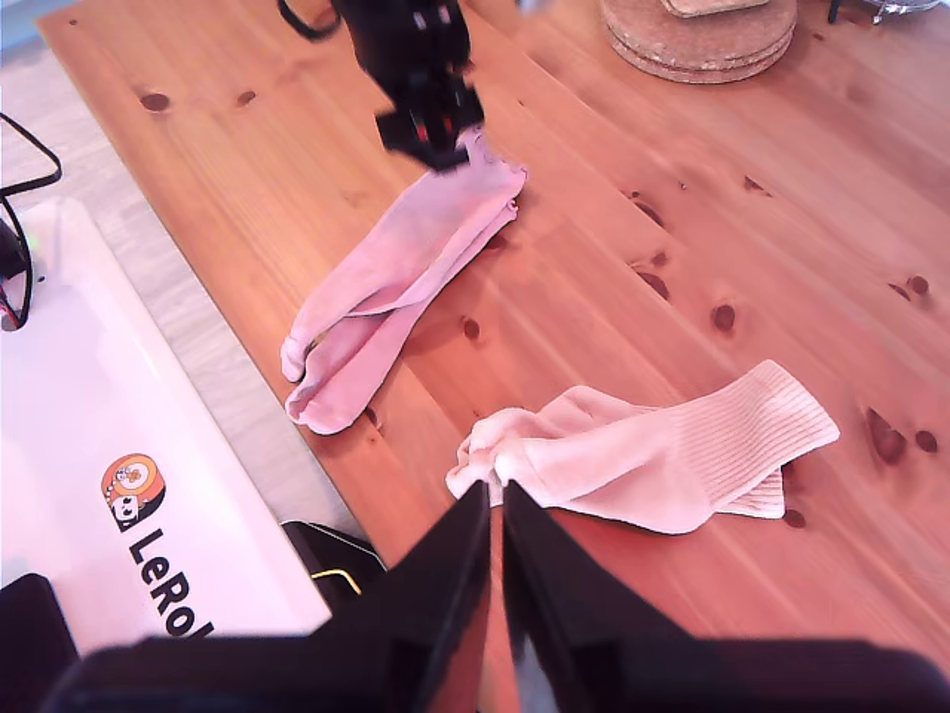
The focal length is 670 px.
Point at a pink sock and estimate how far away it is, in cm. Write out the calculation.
Location: (655, 468)
Opposite edges: (449, 484), (837, 432)
Span in the image = sqrt((837 - 449)^2 + (484 - 432)^2) = 391 px
True span ≈ 23.6 cm
Distance = focal length * true span / span in the image = 670 * 23.6 / 391 = 40.4 cm
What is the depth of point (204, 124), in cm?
60.6
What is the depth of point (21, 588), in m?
0.37
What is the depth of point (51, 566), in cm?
39.3
